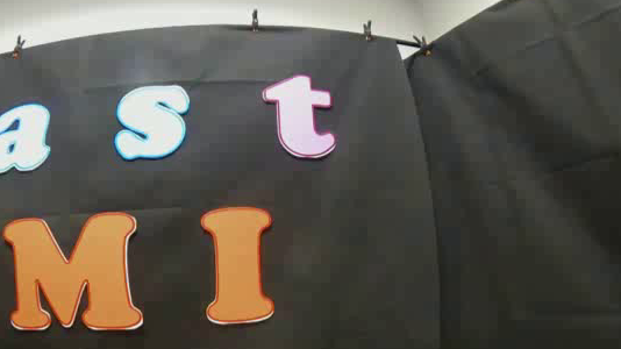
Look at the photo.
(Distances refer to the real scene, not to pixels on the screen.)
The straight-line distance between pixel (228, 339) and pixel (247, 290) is 14.5 cm.
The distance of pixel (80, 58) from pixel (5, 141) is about 35.0 cm.
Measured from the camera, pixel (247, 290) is 83.8 cm away.
